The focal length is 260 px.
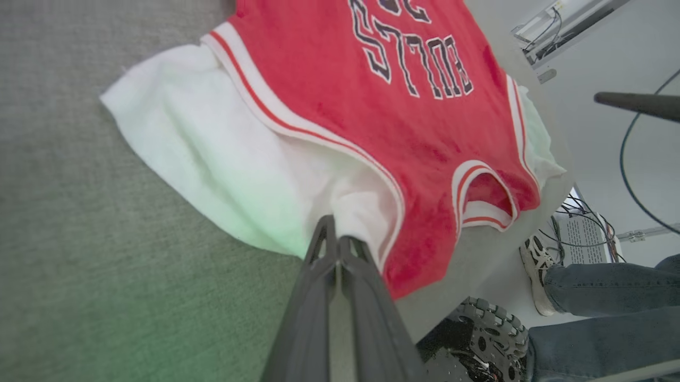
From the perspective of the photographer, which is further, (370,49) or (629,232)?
(629,232)

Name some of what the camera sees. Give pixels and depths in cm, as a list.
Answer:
- knobbly black wheel [488,329]: 45.2 cm

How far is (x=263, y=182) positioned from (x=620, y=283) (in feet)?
3.158

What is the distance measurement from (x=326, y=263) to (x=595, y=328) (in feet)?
2.315

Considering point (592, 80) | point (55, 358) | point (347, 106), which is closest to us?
point (55, 358)

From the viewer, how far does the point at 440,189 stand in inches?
7.13

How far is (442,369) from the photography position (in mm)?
401

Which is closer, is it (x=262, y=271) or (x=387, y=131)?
(x=262, y=271)

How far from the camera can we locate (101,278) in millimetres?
89

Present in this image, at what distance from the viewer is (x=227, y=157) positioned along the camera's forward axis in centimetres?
10.8

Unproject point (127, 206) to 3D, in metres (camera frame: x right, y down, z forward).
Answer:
(-0.079, 0.009, 0.097)

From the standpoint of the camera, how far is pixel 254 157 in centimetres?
11.2

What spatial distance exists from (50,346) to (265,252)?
0.252 feet

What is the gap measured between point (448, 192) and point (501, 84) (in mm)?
206

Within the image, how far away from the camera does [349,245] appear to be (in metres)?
0.082

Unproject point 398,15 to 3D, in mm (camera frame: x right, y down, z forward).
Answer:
(52, -145, 226)

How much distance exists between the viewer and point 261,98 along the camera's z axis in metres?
0.123

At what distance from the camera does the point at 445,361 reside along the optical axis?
0.410 metres
